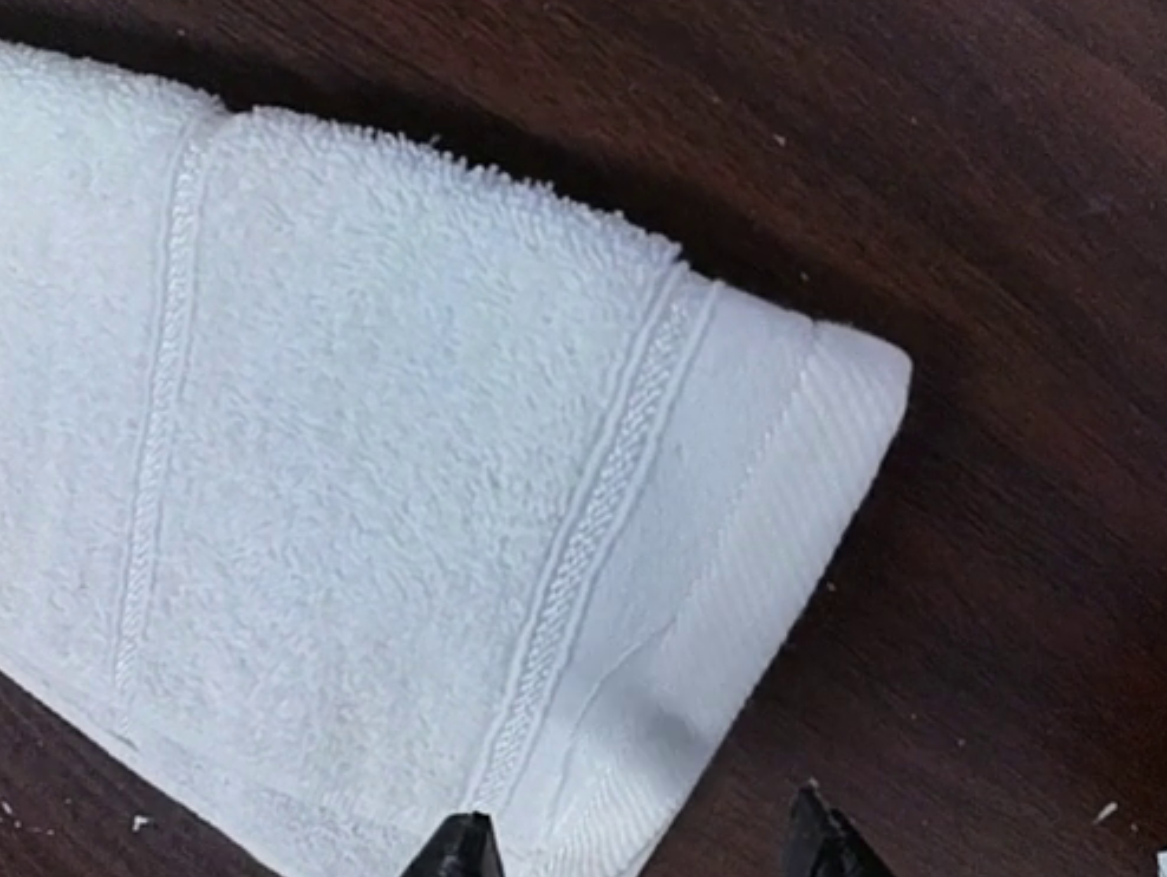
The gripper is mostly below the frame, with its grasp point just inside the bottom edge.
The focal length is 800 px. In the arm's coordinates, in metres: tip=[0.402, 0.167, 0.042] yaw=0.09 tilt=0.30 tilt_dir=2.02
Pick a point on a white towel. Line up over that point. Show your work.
White towel: at (343, 464)
Spot straight below the gripper: (655, 781)
Gap right in the picture ~ -0.043 m
Gap up in the picture ~ 0.047 m
Picture right, in the arm's axes = (cos(yaw), sin(yaw)) = (cos(0.09), sin(0.09)) = (0.996, 0.090)
Picture up, in the arm's axes = (-sin(yaw), cos(yaw)) = (-0.090, 0.996)
Move = gap right * picture right + gap up * picture up = -0.043 * (0.996, 0.090) + 0.047 * (-0.090, 0.996) = (-0.047, 0.043) m
Target = tip + move = (0.402, 0.167) + (-0.047, 0.043) = (0.355, 0.210) m
Length of the move = sqrt((-0.047)**2 + 0.043**2) = 0.064 m
Lined up before moving (within 0.02 m)? 0.064 >= 0.02, so no
